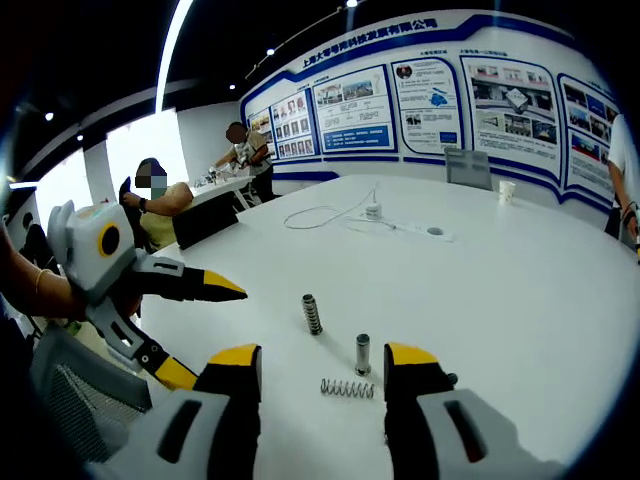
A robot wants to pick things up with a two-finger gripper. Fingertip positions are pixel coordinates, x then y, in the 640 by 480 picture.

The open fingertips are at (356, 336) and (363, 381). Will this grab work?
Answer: Yes

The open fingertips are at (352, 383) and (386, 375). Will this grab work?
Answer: No

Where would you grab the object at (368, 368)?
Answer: [[349, 363], [375, 350]]

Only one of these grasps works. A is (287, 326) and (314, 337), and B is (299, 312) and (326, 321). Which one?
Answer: B

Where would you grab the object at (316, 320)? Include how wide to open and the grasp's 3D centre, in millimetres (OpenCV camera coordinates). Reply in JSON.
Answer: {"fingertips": [[301, 318], [323, 313]], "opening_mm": 26, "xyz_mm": [-13, 80, 236]}

